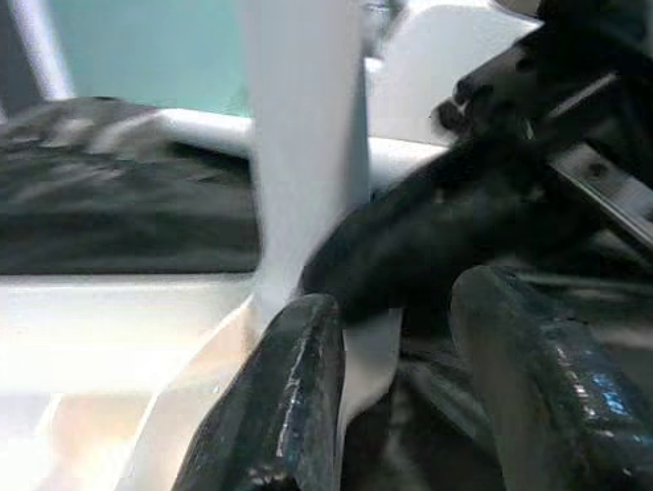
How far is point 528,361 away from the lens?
0.220ft

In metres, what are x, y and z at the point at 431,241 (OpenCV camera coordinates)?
(0.028, -0.001, 0.139)

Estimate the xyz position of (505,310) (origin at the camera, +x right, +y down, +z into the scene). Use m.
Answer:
(0.027, 0.010, 0.079)

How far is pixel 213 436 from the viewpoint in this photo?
64 mm

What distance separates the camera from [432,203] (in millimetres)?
140

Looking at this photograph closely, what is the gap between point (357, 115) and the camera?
12.1 centimetres

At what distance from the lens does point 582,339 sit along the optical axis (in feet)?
0.225

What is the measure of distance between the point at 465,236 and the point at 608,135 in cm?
4.8

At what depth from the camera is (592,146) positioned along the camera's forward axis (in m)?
0.141

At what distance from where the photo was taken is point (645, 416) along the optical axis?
5.7cm

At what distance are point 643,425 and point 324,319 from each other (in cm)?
4.5

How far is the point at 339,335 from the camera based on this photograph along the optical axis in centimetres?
8.5

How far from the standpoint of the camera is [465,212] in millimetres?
139

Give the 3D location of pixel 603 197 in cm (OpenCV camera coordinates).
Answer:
(7.2, -1.2, 13.3)
